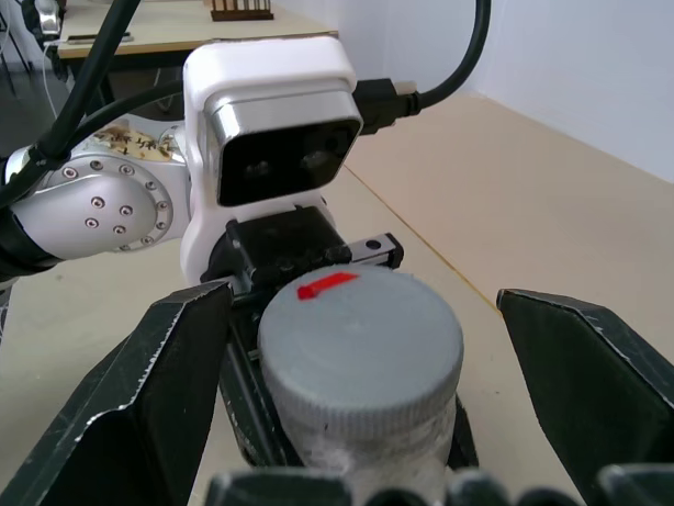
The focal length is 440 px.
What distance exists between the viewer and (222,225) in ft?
0.499

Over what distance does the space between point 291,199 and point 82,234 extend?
4.41 inches

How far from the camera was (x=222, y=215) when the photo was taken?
14.9 cm

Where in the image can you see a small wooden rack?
(242,7)

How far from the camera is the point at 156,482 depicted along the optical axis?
0.062 meters

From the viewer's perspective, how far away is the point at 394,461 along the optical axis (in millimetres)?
91

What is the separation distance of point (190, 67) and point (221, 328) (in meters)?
0.069

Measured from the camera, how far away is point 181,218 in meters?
0.216

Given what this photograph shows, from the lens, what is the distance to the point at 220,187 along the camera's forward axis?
0.123m

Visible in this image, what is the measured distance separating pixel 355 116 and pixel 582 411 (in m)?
0.085

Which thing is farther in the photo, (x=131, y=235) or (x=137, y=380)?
(x=131, y=235)

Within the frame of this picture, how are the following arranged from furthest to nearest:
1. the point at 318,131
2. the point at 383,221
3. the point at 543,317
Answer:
1. the point at 383,221
2. the point at 318,131
3. the point at 543,317

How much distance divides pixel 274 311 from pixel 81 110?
95 mm

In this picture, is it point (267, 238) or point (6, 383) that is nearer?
point (267, 238)

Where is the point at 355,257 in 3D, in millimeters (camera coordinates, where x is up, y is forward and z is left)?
(-2, 157, -6)

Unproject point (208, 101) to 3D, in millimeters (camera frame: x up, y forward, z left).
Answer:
(38, 109, 32)

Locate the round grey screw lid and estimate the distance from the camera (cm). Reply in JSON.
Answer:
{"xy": [360, 338], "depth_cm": 9.8}

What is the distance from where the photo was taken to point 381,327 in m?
0.101

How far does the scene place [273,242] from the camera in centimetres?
14.7
